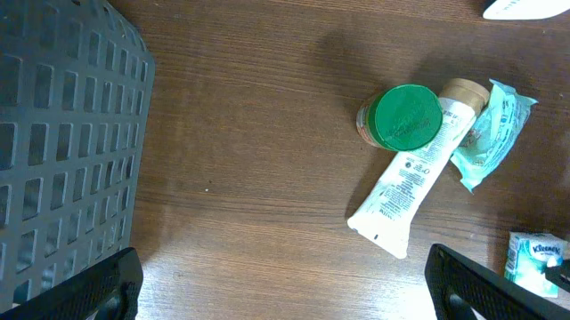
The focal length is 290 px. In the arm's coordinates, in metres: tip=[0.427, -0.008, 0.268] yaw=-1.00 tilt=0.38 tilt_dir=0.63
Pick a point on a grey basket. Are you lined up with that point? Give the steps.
Grey basket: at (77, 62)
Where the gripper would land: (290, 171)
Gap right in the picture ≈ -0.151 m
Gap up in the picture ≈ 0.093 m
Picture right, in the arm's axes = (cos(yaw), sin(yaw)) = (cos(-1.00), sin(-1.00)) = (0.540, -0.841)
Picture up, in the arm's axes = (-sin(yaw), cos(yaw)) = (0.841, 0.540)
Move = gap right × picture right + gap up × picture up = -0.151 × (0.540, -0.841) + 0.093 × (0.841, 0.540) = (-0.003, 0.177) m
Goal = tip + move = (0.427, -0.008) + (-0.003, 0.177) = (0.424, 0.169) m
Distance to move = √((-0.003)² + 0.177²) = 0.177 m
Lined up (within 0.02 m)? 0.177 ≥ 0.02, so no
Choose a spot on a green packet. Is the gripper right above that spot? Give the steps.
Green packet: at (479, 154)
Where the gripper would land: (290, 171)
Gap right in the picture ≈ 0.211 m
Gap up in the picture ≈ 0.027 m
Picture right, in the arm's axes = (cos(yaw), sin(yaw)) = (cos(-1.00), sin(-1.00)) = (0.540, -0.841)
Picture up, in the arm's axes = (-sin(yaw), cos(yaw)) = (0.841, 0.540)
Move = gap right × picture right + gap up × picture up = 0.211 × (0.540, -0.841) + 0.027 × (0.841, 0.540) = (0.137, -0.163) m
Goal = tip + move = (0.427, -0.008) + (0.137, -0.163) = (0.564, -0.171) m
Distance to move = √(0.137² + (-0.163)²) = 0.213 m
Lined up (within 0.02 m)? 0.213 ≥ 0.02, so no
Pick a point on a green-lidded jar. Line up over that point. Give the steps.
Green-lidded jar: at (401, 116)
Where the gripper would land: (290, 171)
Gap right in the picture ≈ 0.106 m
Gap up in the picture ≈ 0.065 m
Picture right, in the arm's axes = (cos(yaw), sin(yaw)) = (cos(-1.00), sin(-1.00)) = (0.540, -0.841)
Picture up, in the arm's axes = (-sin(yaw), cos(yaw)) = (0.841, 0.540)
Move = gap right × picture right + gap up × picture up = 0.106 × (0.540, -0.841) + 0.065 × (0.841, 0.540) = (0.112, -0.054) m
Goal = tip + move = (0.427, -0.008) + (0.112, -0.054) = (0.539, -0.062) m
Distance to move = √(0.112² + (-0.054)²) = 0.124 m
Lined up already (within 0.02 m)? 0.124 ≥ 0.02, so no
